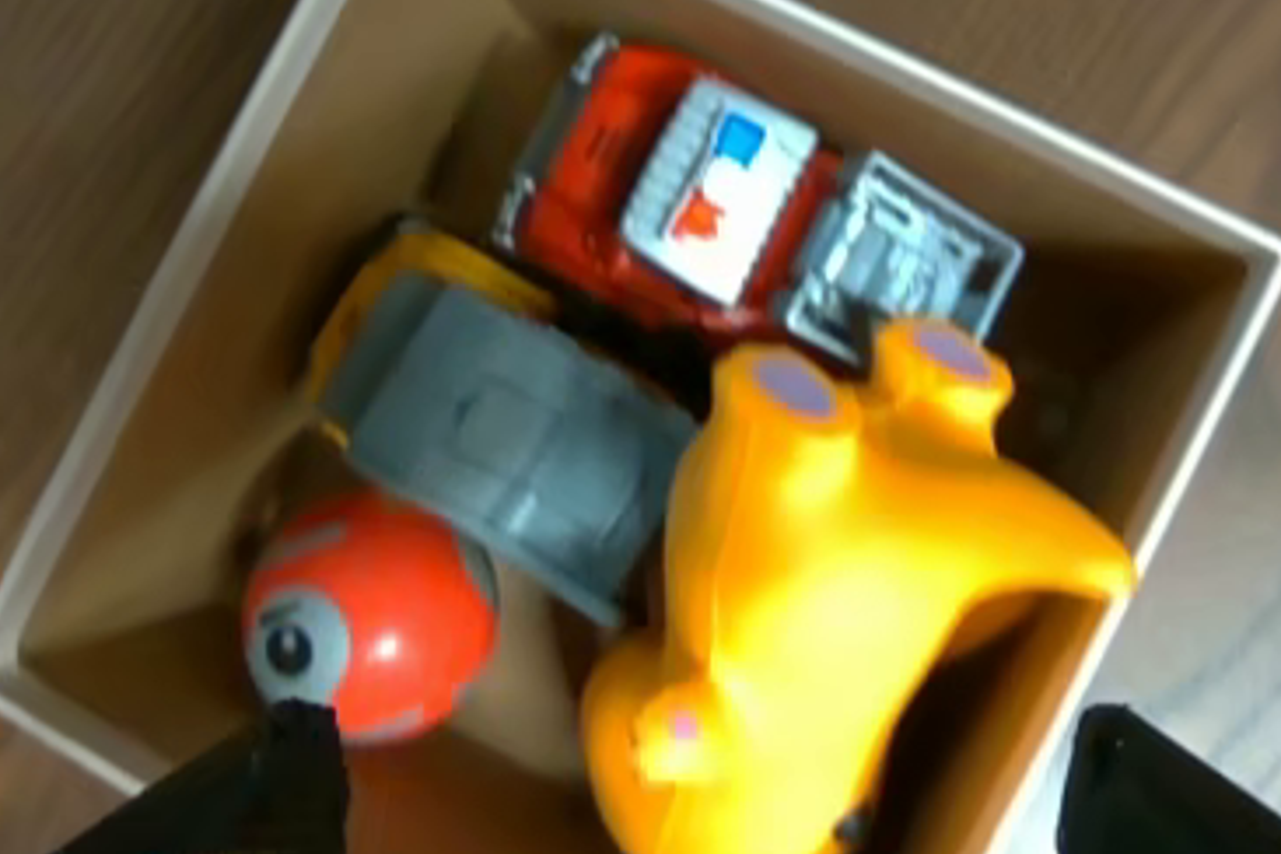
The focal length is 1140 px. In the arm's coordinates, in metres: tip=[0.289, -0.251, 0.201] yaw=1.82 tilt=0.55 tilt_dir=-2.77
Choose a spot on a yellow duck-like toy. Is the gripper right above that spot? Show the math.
Yellow duck-like toy: at (834, 589)
Spot straight below the gripper: (720, 619)
Error right in the picture: about 0.019 m
Error up in the picture: about 0.005 m
Picture right, in the arm's axes = (cos(yaw), sin(yaw)) = (cos(1.82), sin(1.82)) = (-0.247, 0.969)
Picture up, in the arm's axes = (-sin(yaw), cos(yaw)) = (-0.969, -0.247)
Move = error right * picture right + error up * picture up = 0.019 * (-0.247, 0.969) + 0.005 * (-0.969, -0.247) = (-0.010, 0.017) m
New position = tip + move = (0.289, -0.251) + (-0.010, 0.017) = (0.279, -0.234) m
Distance to move = sqrt((-0.010)^2 + 0.017^2) = 0.01972 m
Lined up (within 0.02 m)? 0.01972 < 0.02, so yes
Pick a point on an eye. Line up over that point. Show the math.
Eye: at (288, 649)
Spot straight below the gripper: (720, 619)
Error right in the picture: about -0.091 m
Error up in the picture: about -0.013 m
Picture right, in the arm's axes = (cos(yaw), sin(yaw)) = (cos(1.82), sin(1.82)) = (-0.247, 0.969)
Picture up, in the arm's axes = (-sin(yaw), cos(yaw)) = (-0.969, -0.247)
Move = error right * picture right + error up * picture up = -0.091 * (-0.247, 0.969) + (-0.013) * (-0.969, -0.247) = (0.035, -0.085) m
New position = tip + move = (0.289, -0.251) + (0.035, -0.085) = (0.324, -0.336) m
Distance to move = sqrt(0.035^2 + (-0.085)^2) = 0.092 m
Already lined up (within 0.02 m)? 0.092 >= 0.02, so no
